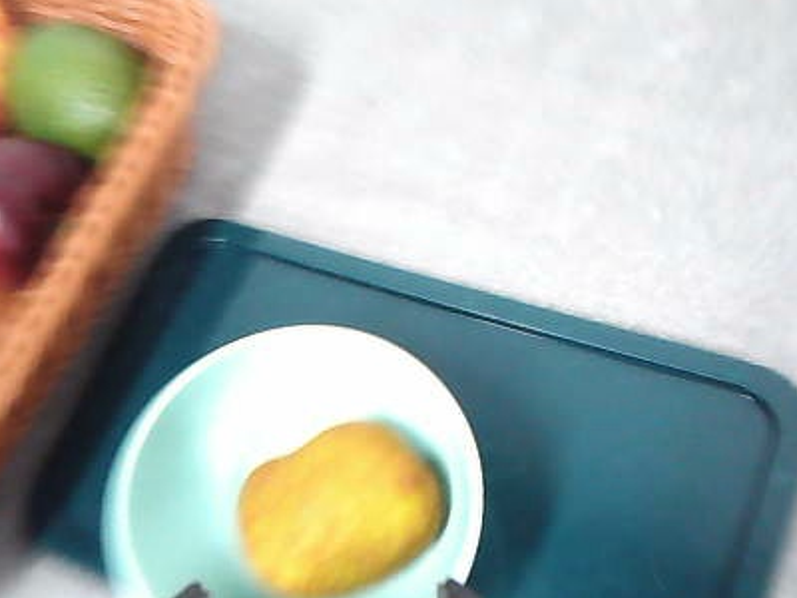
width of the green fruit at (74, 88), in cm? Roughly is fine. about 5 centimeters
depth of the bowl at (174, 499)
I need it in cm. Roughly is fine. about 31 centimeters
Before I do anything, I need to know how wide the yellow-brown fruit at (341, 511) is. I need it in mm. about 69 millimeters
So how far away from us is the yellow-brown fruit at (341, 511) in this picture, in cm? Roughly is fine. about 29 centimeters
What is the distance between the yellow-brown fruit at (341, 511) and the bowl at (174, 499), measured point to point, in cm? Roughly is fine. about 6 centimeters
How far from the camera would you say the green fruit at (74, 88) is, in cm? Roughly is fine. about 36 centimeters
